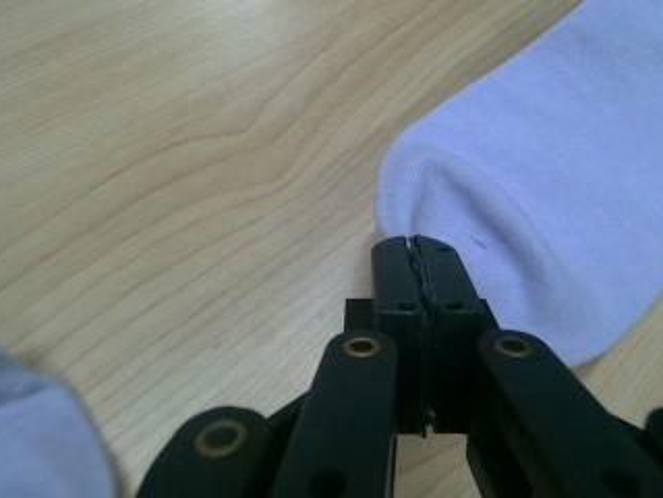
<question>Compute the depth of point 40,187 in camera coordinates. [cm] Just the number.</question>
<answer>16.1</answer>
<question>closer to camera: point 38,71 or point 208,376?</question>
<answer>point 208,376</answer>
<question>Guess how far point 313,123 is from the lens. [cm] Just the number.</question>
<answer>17.5</answer>
